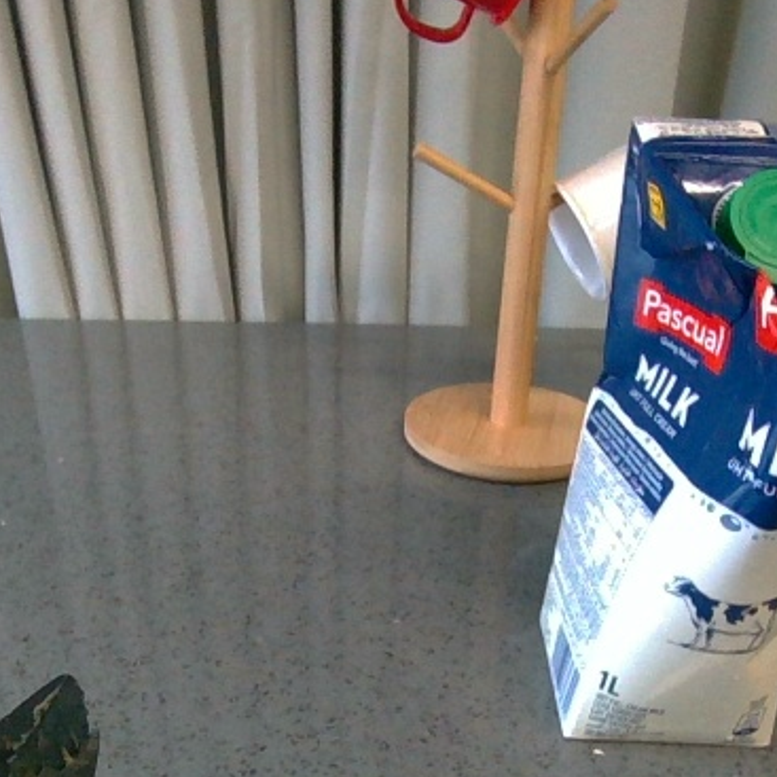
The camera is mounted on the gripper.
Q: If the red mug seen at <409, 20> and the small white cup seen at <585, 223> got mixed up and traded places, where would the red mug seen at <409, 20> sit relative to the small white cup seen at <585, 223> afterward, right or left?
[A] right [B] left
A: A
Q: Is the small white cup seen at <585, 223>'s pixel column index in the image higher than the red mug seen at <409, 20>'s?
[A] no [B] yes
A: B
